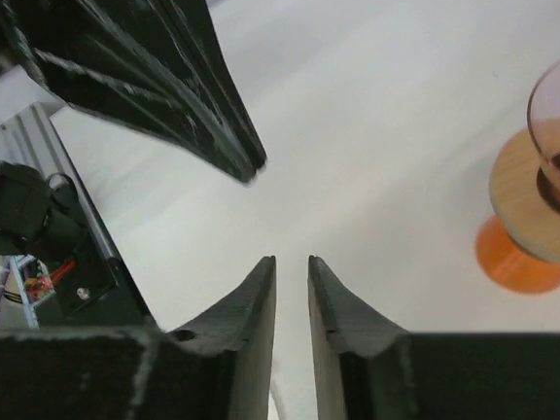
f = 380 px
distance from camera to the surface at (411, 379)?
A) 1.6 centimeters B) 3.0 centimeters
B
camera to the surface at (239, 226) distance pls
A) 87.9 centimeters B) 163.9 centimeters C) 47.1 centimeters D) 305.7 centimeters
C
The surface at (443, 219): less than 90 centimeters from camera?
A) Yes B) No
A
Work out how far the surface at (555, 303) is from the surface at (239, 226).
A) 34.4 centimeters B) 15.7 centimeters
A
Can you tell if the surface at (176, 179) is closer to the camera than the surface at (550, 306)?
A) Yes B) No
B
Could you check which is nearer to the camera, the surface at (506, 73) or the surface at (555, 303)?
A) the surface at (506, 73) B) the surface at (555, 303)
B
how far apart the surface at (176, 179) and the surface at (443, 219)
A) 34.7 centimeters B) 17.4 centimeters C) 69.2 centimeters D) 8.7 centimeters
A
